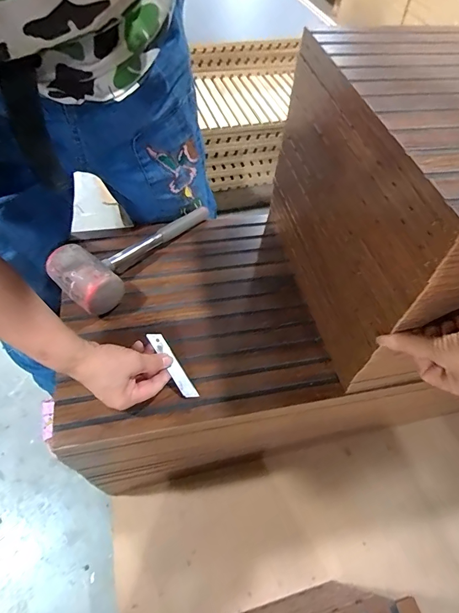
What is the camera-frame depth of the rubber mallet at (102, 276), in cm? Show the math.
Edges: (91, 315), (203, 206)
Actual span parallel to the image plane ≈ 25.5 cm
Span in pixels = sqrt((203 - 91)^2 + (315 - 206)^2) = 156 px
Focal length ≈ 370 px
Distance = focal length * actual span / span in pixels = 370 * 25.5 / 156 = 60.5 cm
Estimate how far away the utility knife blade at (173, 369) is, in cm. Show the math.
Edges: (152, 333), (192, 398)
Actual span parallel to the image plane ≈ 10.0 cm
Span in pixels = sqrt((192 - 152)^2 + (398 - 333)^2) = 76 px
Distance = focal length * actual span / span in pixels = 370 * 10.0 / 76 = 48.7 cm
